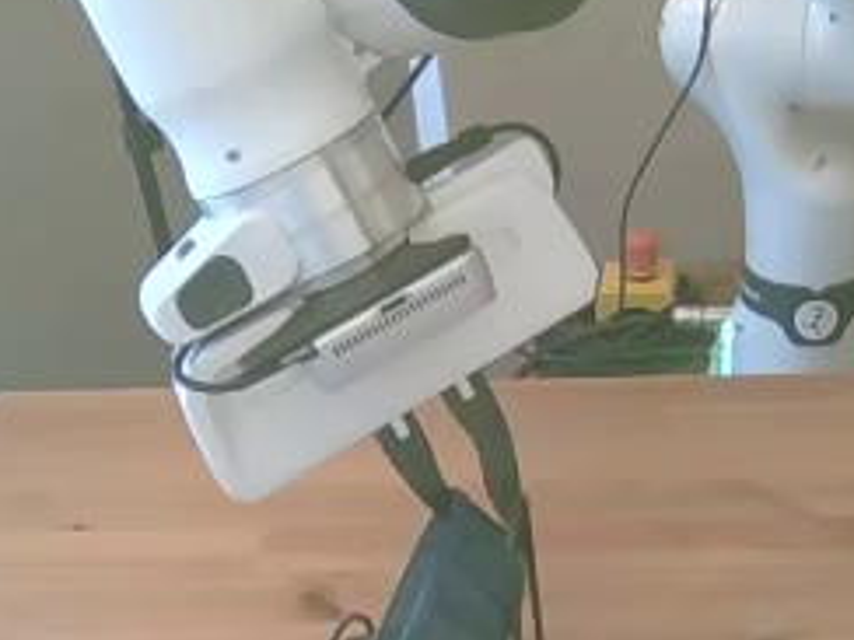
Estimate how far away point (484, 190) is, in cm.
61.4
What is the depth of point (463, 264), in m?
0.623
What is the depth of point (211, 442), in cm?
59.8
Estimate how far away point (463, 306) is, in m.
0.627
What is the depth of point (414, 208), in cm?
59.8
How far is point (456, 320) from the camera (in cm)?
62.7
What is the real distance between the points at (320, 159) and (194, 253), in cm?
7.2
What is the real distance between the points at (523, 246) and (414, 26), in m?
0.111
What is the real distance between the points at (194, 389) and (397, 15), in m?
0.178
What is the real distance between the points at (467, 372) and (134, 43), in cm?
20.1
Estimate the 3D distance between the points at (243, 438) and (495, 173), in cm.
16.3
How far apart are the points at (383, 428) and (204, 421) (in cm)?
8.3
